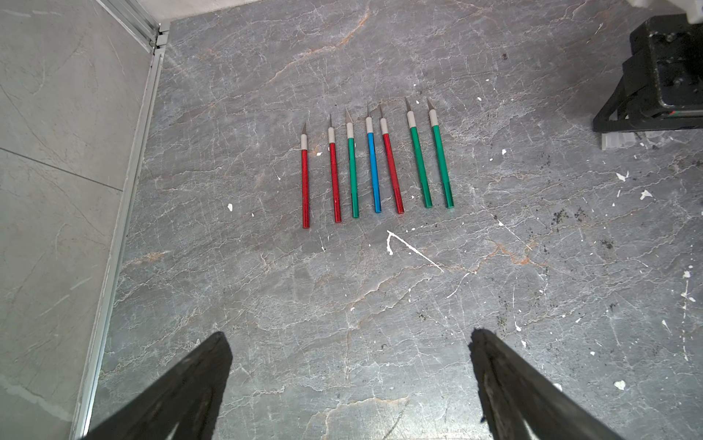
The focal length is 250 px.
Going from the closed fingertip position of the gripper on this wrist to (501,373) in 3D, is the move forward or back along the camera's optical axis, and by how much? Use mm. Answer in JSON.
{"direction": "back", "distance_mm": 17}

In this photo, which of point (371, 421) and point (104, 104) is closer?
point (371, 421)

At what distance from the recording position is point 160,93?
1.261 feet

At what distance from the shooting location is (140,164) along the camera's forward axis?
0.358m

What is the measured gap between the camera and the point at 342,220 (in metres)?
0.285

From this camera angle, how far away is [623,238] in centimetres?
23.7

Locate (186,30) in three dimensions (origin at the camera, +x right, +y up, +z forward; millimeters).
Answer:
(-276, 281, 412)

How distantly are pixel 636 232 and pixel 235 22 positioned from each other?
0.576 m

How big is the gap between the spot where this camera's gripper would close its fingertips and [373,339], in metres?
0.171

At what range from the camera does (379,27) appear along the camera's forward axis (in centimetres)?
34.8

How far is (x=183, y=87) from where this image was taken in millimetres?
380

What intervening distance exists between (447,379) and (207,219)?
0.317 m

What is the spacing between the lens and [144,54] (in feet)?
1.504

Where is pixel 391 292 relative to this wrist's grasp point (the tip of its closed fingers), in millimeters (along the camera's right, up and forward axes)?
(42, -30, 162)

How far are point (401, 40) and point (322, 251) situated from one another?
28.6cm

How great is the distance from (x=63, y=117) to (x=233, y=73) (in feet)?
0.762

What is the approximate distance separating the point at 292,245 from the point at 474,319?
0.667 feet

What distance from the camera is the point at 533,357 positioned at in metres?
0.224

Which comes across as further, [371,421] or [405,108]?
[405,108]

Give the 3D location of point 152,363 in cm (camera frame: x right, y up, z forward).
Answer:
(-22.4, -16.2, 27.8)

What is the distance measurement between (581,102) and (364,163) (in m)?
0.252

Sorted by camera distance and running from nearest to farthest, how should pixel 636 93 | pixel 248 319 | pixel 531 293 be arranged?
pixel 636 93 < pixel 531 293 < pixel 248 319

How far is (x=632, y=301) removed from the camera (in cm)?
22.3

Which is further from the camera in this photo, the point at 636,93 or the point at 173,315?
the point at 173,315

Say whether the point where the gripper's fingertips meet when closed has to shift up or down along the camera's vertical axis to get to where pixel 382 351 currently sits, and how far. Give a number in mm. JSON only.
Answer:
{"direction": "down", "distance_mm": 80}

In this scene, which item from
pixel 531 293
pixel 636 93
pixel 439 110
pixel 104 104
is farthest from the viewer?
pixel 104 104

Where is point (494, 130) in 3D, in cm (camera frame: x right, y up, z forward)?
(16.5, 8.6, 28.4)
